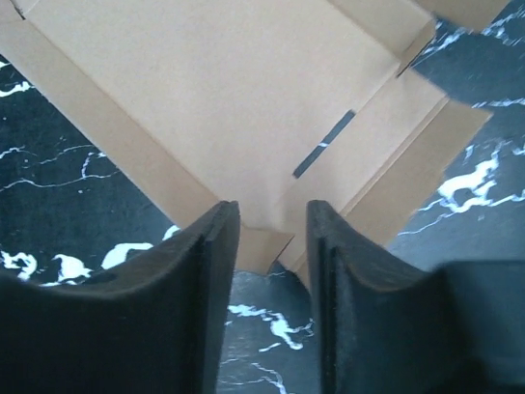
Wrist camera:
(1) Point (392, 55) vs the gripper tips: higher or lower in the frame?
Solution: higher
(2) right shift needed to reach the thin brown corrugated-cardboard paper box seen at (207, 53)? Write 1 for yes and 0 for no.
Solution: 0
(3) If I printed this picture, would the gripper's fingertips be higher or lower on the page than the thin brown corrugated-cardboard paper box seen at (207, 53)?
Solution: lower
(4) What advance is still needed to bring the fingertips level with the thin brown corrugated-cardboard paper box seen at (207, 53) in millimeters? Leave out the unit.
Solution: 116
